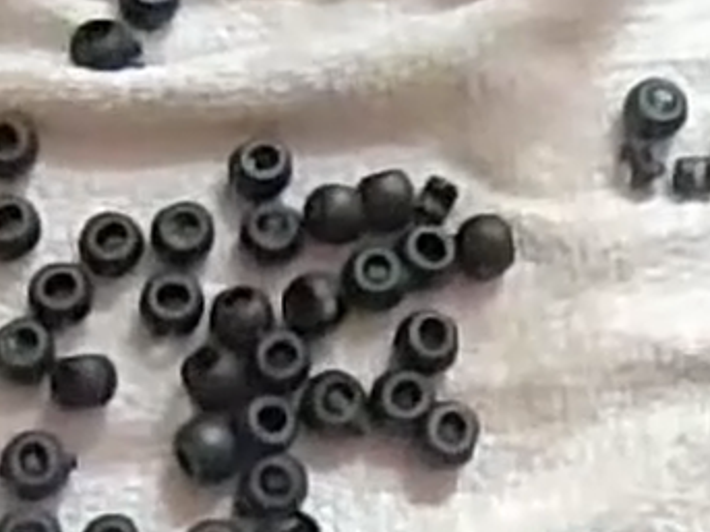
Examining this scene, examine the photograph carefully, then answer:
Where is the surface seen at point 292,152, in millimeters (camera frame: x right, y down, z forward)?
(-16, -28, 405)

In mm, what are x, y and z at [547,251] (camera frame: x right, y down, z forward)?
(47, -3, 406)

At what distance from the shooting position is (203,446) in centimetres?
37.0

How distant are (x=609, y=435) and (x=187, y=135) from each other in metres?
0.127

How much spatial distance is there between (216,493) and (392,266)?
0.228ft

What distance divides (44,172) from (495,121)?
114 mm

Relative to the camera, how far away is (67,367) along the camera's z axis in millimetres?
373

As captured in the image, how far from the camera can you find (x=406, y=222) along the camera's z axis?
39.7cm

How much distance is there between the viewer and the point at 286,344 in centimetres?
38.1

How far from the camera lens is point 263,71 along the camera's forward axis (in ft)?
1.306

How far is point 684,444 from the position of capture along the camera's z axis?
39.4 cm

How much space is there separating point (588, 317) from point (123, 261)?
0.115m

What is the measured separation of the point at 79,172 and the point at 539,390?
12.6 cm

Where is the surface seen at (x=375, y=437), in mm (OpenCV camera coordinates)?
(5, 41, 385)

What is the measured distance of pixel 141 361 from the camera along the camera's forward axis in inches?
15.17

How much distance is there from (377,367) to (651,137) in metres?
0.093

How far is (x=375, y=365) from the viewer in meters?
0.390

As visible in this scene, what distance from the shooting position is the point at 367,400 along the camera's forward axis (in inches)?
14.94
